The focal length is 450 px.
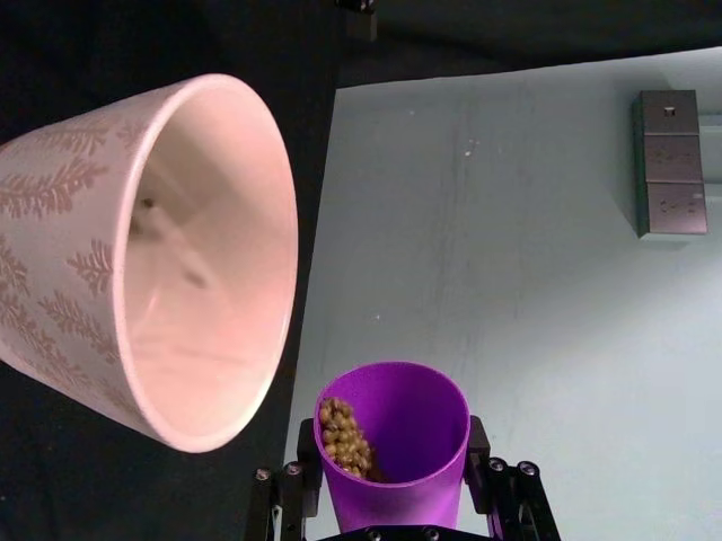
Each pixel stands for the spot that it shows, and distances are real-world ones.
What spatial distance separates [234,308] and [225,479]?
0.181 metres

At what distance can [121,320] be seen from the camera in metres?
0.107

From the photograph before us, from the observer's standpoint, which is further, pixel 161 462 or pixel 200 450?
pixel 161 462

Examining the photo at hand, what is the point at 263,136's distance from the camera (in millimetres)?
191

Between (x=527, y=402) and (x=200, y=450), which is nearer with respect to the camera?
(x=200, y=450)

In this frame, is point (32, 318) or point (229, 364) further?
point (229, 364)

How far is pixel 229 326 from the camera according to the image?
0.711 feet

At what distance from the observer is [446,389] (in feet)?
0.514

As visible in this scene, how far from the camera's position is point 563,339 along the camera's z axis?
717 millimetres

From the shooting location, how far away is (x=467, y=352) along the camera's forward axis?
734mm

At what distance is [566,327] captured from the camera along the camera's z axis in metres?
0.721

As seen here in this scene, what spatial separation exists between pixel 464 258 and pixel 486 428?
28.2 cm

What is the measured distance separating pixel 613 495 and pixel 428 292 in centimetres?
41.1

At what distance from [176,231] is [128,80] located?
7.4 cm

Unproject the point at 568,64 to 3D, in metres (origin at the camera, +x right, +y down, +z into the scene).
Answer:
(0.358, -0.357, 0.759)

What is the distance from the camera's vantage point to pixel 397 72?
77.4 cm

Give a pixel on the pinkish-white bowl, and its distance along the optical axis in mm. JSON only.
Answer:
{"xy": [214, 259], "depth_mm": 226}

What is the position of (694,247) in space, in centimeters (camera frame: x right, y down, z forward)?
(54.9, -3.9, 72.4)
